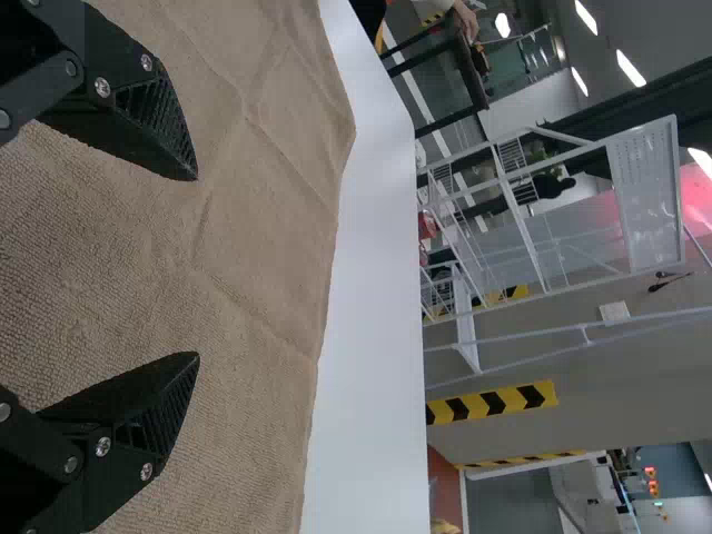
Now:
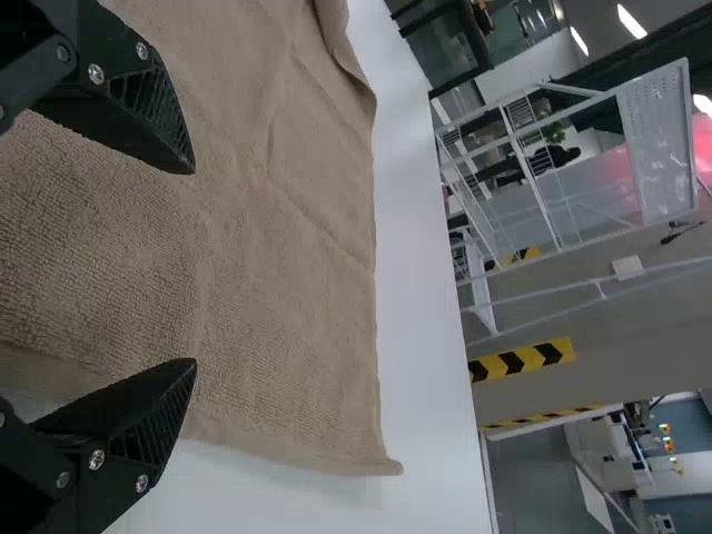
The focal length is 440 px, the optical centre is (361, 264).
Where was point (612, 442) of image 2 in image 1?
[596, 484]
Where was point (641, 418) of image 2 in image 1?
[627, 460]
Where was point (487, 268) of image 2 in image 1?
[474, 305]
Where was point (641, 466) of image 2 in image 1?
[625, 510]
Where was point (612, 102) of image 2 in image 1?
[602, 152]
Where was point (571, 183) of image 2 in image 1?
[560, 225]
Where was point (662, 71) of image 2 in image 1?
[651, 126]
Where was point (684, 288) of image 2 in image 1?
[670, 339]
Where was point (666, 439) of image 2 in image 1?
[652, 484]
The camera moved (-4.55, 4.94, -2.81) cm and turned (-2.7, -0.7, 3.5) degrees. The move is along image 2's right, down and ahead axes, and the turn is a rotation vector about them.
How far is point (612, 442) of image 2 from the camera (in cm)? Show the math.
Same point in image 1: (596, 484)
Lens distortion: small
With the camera's turn undone = (596, 484) rotated by (2.7, 0.7, -3.5) degrees = (610, 445)
Disparity in y = 445 - 442 = 3 px, too small to triangulate
Depth by eye ≈ 598.2 cm
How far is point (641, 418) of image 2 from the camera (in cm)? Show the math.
Same point in image 1: (627, 460)
Lens distortion: small
With the camera's turn undone = (627, 460) rotated by (2.7, 0.7, -3.5) degrees = (640, 421)
Disparity in y = 421 - 418 = 3 px, too small to triangulate
Depth by eye ≈ 916.8 cm
